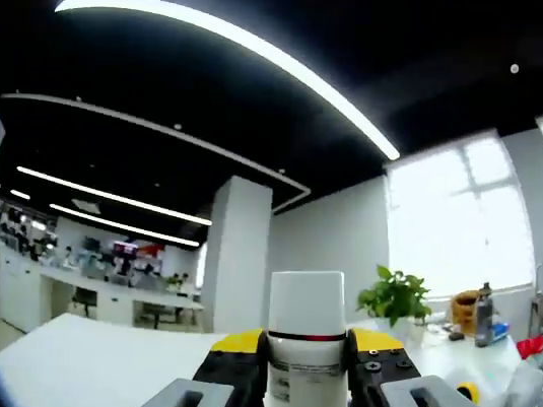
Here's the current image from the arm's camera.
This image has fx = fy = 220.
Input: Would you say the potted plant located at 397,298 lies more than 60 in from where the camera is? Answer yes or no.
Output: no
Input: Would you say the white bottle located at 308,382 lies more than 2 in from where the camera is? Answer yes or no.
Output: yes
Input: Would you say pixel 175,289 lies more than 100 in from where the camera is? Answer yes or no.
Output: yes
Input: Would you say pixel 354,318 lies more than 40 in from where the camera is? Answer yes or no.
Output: yes
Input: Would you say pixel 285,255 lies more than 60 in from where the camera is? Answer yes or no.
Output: yes
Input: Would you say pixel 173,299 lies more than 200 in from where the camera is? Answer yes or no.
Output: no
